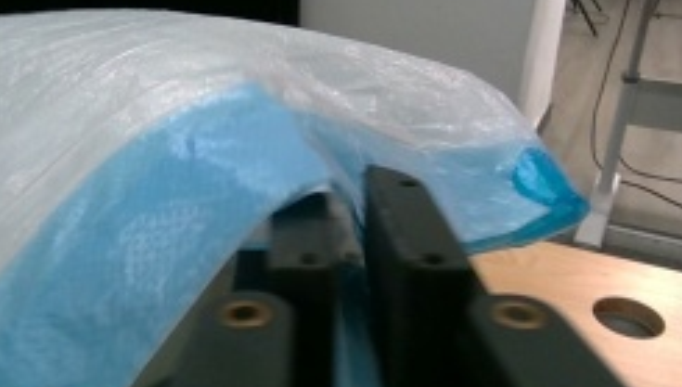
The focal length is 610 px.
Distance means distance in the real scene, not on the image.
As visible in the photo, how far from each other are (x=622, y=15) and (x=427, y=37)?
2.891 metres

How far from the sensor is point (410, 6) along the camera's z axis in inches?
72.24

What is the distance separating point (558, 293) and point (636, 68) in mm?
1455

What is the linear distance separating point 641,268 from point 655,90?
1.400m

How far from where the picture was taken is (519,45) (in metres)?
1.753

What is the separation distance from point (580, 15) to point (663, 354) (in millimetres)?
4142

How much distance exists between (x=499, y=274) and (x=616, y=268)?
0.103 meters

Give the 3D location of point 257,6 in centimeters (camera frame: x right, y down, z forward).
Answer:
(-21.3, -47.1, 150.8)

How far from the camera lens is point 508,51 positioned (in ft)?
5.814

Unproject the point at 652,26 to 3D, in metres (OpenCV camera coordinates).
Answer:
(1.985, -1.074, 4.023)

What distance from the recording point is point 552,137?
7.836ft

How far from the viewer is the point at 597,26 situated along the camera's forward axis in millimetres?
3961

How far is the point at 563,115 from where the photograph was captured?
8.491ft

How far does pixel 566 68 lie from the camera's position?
3.201 m

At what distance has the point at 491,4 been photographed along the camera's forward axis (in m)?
1.737

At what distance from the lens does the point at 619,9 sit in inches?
169.62

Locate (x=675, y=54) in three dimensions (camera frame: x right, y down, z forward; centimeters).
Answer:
(179.7, -75.6, 341.0)

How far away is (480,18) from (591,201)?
2.085 feet
